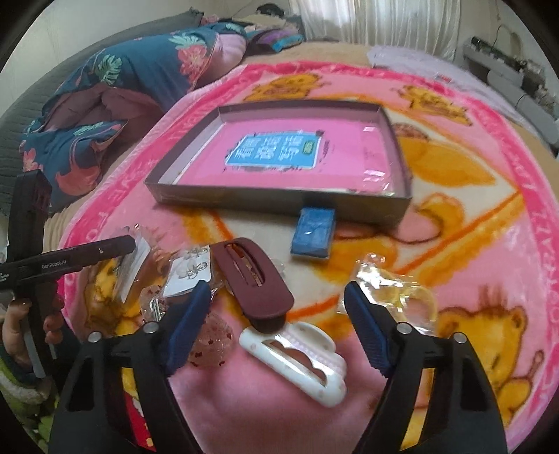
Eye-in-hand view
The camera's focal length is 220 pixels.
<question>What's the depth to the point at (359, 185)? Answer in centimeters.</question>
<answer>21.9 centimetres</answer>
<question>For the point at (307, 219) and the point at (158, 64), which is farther from the camera?</question>
<answer>The point at (158, 64)</answer>
<question>What depth does the camera see the point at (313, 407) at? Answer in centimeters.</question>
<answer>10.8 centimetres</answer>
<question>Estimate the camera's range to the point at (436, 318). Answer in centimeters.</question>
<answer>11.7 centimetres</answer>
<question>does the point at (217, 342) exceed 25 centimetres in distance from the camera</question>
<answer>No</answer>
